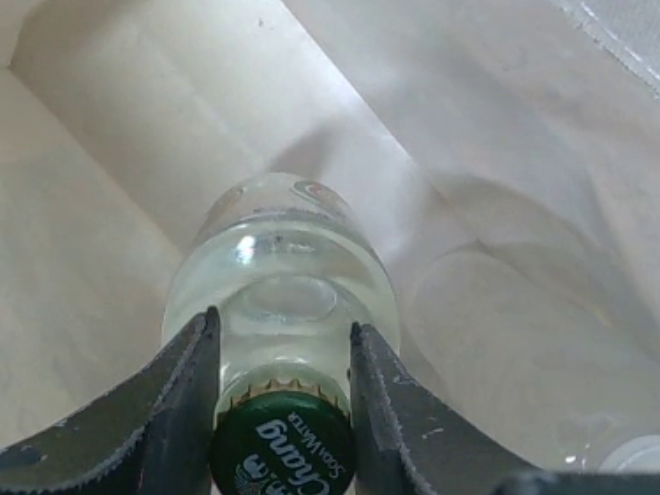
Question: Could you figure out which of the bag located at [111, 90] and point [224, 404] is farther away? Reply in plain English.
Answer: The bag located at [111, 90] is deeper.

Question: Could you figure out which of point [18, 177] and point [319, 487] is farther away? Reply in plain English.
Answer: Point [18, 177] is deeper.

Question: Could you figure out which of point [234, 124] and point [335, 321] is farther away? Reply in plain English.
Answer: Point [234, 124] is deeper.

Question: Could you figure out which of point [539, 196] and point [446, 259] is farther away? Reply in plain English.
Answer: Point [446, 259] is deeper.

